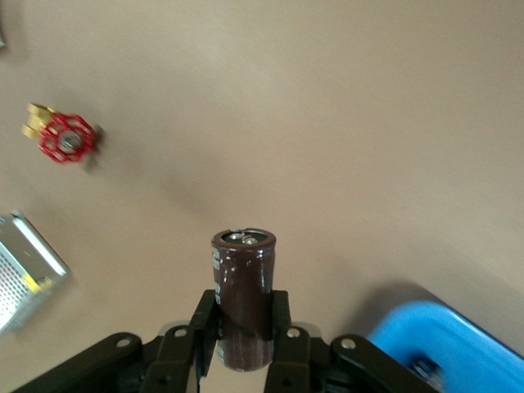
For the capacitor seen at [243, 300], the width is one inch.
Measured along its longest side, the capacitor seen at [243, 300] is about three inches.
